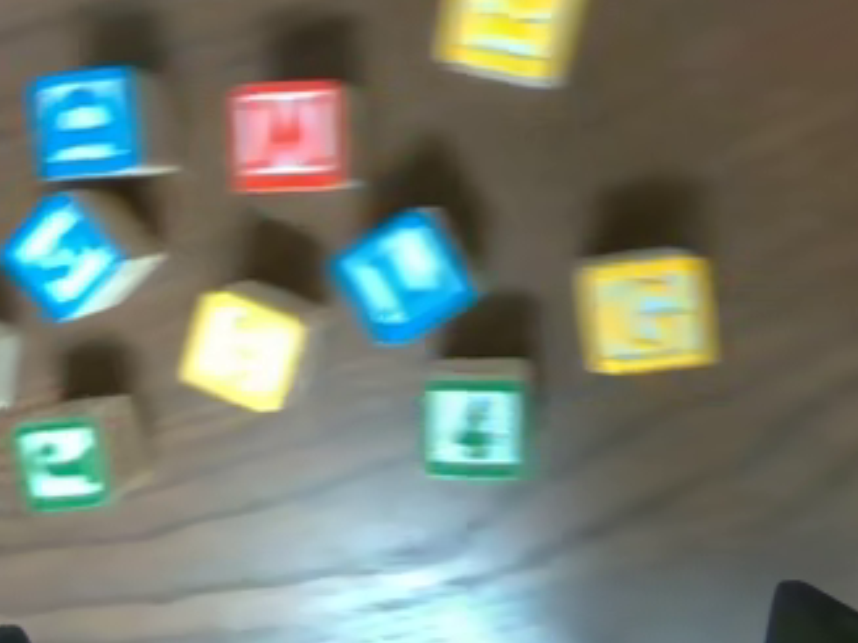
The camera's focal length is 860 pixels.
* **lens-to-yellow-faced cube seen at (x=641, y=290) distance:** 9.1 in
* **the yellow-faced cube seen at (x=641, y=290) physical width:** 1.4 in
